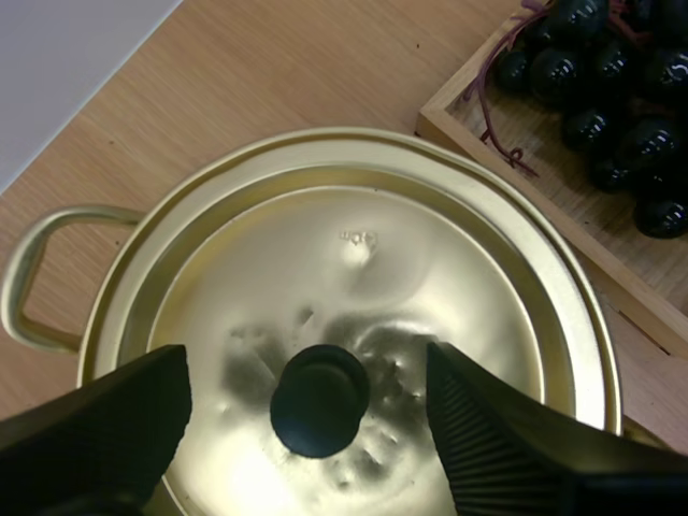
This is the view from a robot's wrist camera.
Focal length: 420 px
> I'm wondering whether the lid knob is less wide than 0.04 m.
Yes
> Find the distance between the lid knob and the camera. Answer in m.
Relative to the camera, the lid knob sits at a depth of 0.108 m.
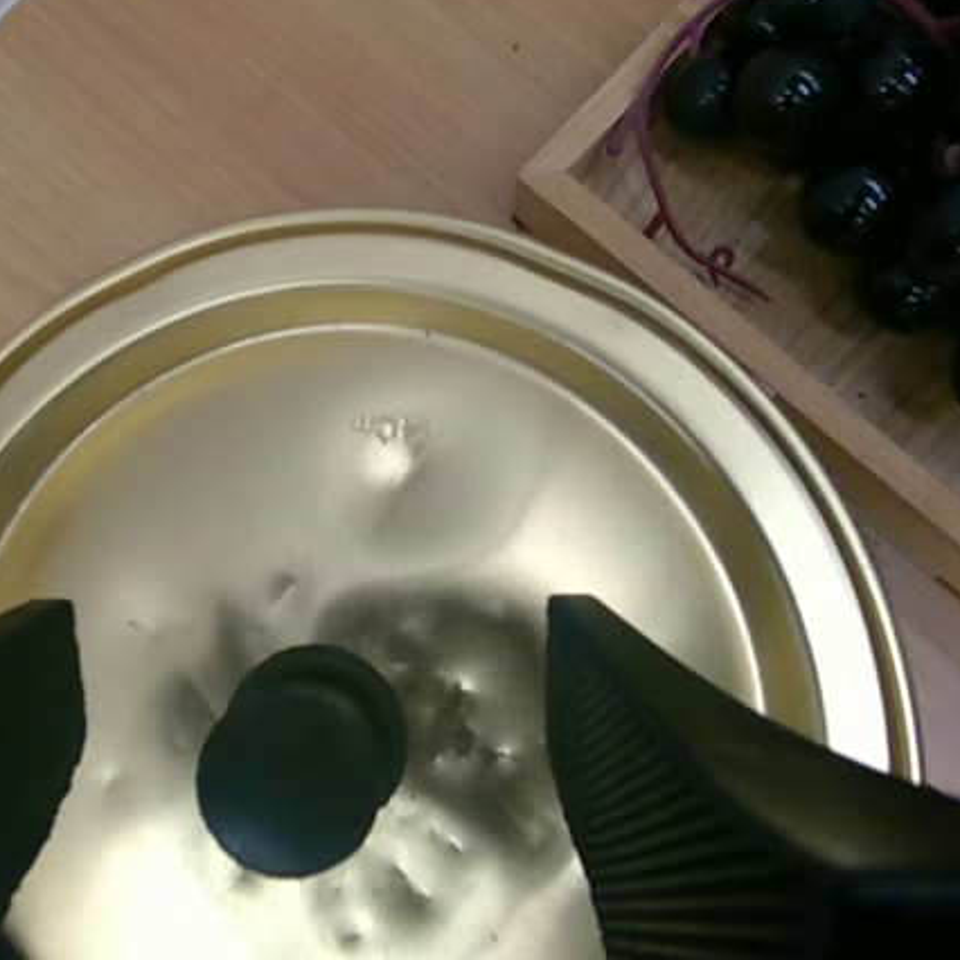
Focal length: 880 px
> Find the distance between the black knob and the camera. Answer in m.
Relative to the camera, the black knob sits at a depth of 0.111 m.
